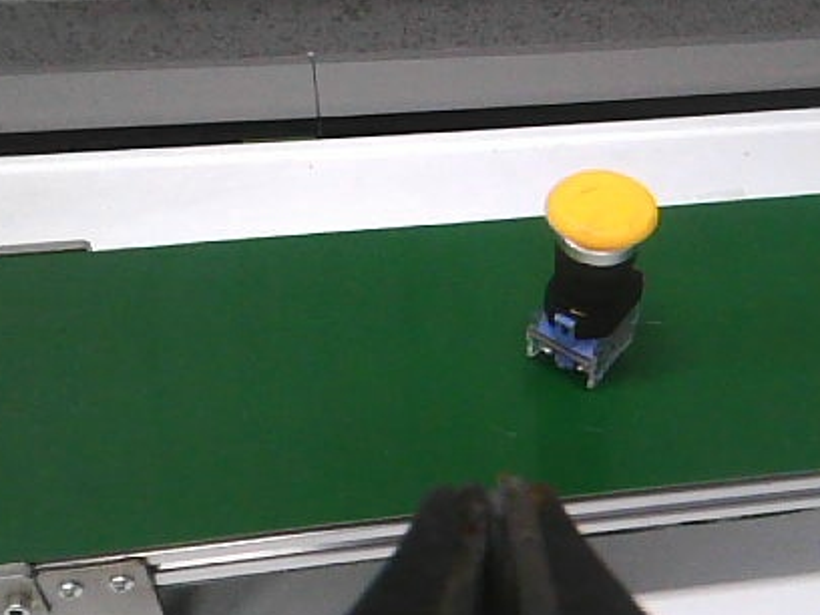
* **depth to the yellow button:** 32.2 cm
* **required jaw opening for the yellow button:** 3.6 cm
